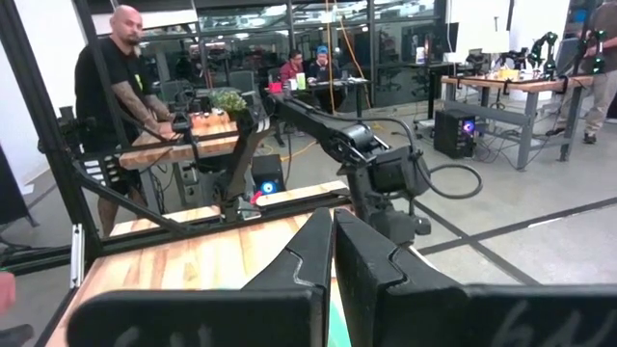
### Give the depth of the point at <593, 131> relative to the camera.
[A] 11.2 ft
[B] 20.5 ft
[A]

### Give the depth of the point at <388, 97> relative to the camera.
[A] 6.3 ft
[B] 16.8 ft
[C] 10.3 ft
[B]

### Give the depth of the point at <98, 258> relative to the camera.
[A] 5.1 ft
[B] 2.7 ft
[B]

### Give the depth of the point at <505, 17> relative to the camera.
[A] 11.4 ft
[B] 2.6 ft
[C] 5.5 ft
[A]

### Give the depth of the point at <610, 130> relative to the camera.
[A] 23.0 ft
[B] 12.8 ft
[B]

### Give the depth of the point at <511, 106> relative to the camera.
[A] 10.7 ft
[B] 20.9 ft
[A]

